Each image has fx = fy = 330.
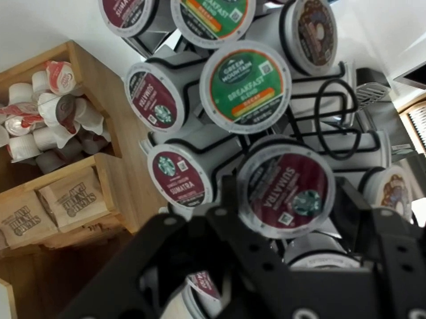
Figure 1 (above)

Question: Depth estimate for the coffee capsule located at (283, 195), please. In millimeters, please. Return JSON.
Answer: {"value_mm": 151}

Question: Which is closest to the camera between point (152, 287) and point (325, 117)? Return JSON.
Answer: {"value": "point (152, 287)"}

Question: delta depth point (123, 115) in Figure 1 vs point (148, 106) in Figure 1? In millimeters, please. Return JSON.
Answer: {"value_mm": 189}

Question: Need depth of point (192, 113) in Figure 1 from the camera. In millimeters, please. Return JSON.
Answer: {"value_mm": 200}

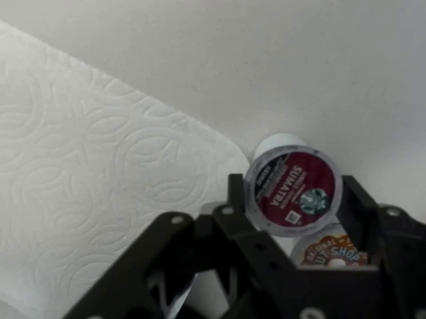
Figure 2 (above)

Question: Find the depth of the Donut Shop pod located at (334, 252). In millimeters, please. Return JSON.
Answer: {"value_mm": 165}

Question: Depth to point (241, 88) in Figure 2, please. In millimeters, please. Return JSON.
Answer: {"value_mm": 185}

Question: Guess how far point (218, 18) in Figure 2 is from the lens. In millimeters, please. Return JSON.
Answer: {"value_mm": 174}

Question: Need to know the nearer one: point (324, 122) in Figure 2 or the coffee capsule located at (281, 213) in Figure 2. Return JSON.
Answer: {"value": "coffee capsule located at (281, 213) in Figure 2"}

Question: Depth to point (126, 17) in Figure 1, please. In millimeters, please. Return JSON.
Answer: {"value_mm": 223}

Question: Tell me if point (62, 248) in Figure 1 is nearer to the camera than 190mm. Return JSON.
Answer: {"value": false}

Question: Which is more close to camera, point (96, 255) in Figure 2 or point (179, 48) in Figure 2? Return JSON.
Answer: {"value": "point (179, 48) in Figure 2"}

